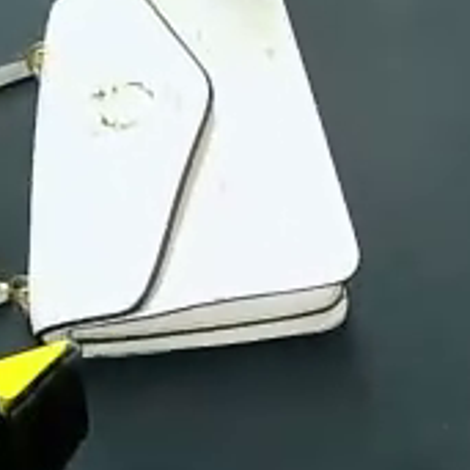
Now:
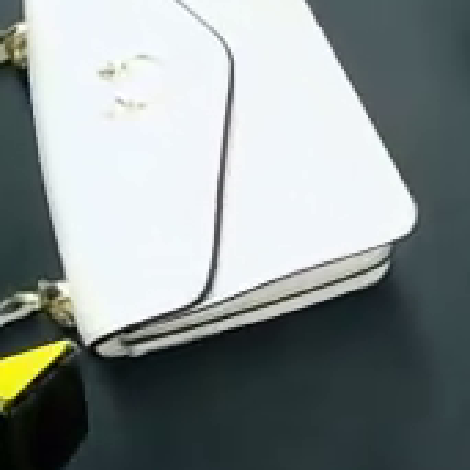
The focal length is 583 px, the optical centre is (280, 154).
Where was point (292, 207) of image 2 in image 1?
[240, 238]
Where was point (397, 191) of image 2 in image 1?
[344, 232]
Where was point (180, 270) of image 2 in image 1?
[123, 280]
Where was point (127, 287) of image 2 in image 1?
[74, 287]
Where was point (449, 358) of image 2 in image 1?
[396, 415]
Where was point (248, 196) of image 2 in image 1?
[201, 222]
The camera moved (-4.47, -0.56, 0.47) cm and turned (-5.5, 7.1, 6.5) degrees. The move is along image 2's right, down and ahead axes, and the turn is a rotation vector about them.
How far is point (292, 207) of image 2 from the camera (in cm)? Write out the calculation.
In image 1: (240, 238)
Lens distortion: small
With the camera's turn undone = (240, 238) rotated by (5.5, -7.1, -6.5) degrees = (174, 190)
Disparity in x = 174 − 292 = -118 px
Pixels from centre = 174 − 280 = -106 px
Depth = (focal length × move right − pixels from centre × move ahead) ÷ disparity = (583 × (-4.47) − (-106) × 0.47) ÷ (-118) = (-2606.01 − (-49.82)) ÷ (-118) = -2556.19 ÷ (-118) = 21.7 cm
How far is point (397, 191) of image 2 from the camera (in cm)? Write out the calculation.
In image 1: (344, 232)
Lens distortion: small
With the camera's turn undone = (344, 232) rotated by (5.5, -7.1, -6.5) degrees = (277, 172)
Disparity in x = 277 − 397 = -120 px
Pixels from centre = 277 − 280 = -3 px
Depth = (focal length × move right − pixels from centre × move ahead) ÷ disparity = (583 × (-4.47) − (-3) × 0.47) ÷ (-120) = (-2606.01 − (-1.41)) ÷ (-120) = -2604.6 ÷ (-120) = 21.7 cm
